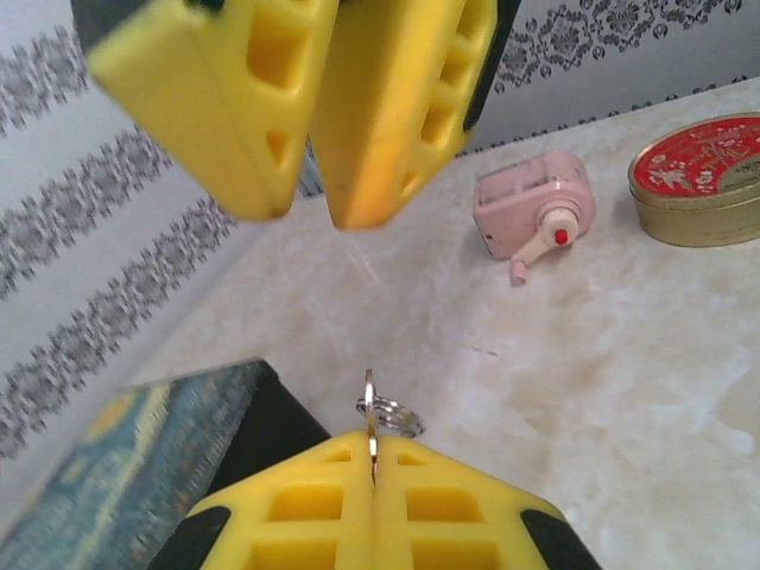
Find the true width of the pink pencil sharpener seen at [534, 204]. A rough figure will do. Tell me briefly.
Answer:
About 3 in across.
Identify the one closer to the camera: the Starry Night tin box seen at [125, 457] or the pink pencil sharpener seen at [534, 204]. Tell me briefly.
Answer:
Closer: the Starry Night tin box
Along the viewing direction, how far away is the round red-lidded tin seen at [701, 178]? A rough figure will do. Tell me briefly.
Answer:
It's 12 in away.
